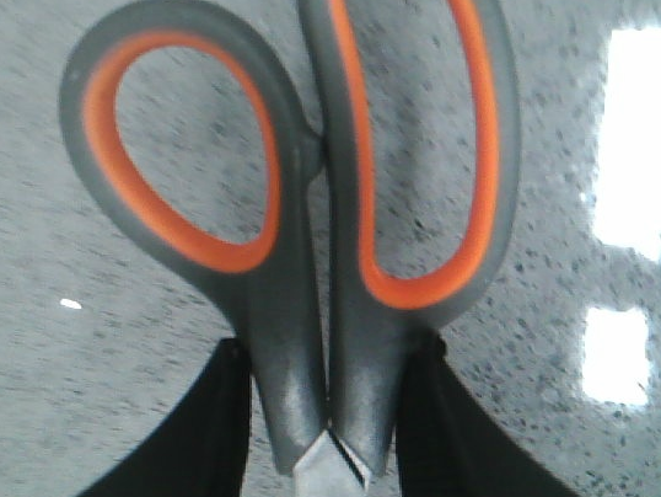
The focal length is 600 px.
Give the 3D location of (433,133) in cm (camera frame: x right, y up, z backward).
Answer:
(3.4, 3.8, -20.0)

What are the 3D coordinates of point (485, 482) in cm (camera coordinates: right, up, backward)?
(1.8, -2.7, -7.3)

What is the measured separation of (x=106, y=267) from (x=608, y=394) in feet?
0.61

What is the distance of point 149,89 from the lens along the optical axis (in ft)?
0.73

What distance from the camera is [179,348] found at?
0.24m

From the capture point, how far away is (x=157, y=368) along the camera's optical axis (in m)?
0.24

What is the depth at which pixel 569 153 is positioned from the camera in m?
0.19

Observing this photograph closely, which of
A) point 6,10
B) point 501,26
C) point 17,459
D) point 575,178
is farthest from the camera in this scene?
point 17,459

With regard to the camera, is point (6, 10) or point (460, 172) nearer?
point (460, 172)

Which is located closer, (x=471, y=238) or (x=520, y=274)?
(x=471, y=238)

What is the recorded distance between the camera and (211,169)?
0.22 m

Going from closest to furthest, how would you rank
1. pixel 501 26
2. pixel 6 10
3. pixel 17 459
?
pixel 501 26
pixel 6 10
pixel 17 459

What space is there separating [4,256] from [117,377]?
0.07 m

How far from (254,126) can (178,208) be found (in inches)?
1.70

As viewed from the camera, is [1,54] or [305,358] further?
[1,54]

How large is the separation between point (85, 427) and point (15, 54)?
5.94 inches

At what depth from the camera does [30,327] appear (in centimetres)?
25.3

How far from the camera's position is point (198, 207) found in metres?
0.23

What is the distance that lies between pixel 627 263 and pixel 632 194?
22mm

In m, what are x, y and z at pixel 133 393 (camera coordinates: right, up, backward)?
(-0.079, -0.057, -0.246)

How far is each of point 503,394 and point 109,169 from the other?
0.520ft

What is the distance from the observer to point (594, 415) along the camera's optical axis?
20.5 cm

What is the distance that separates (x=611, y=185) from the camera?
0.19m
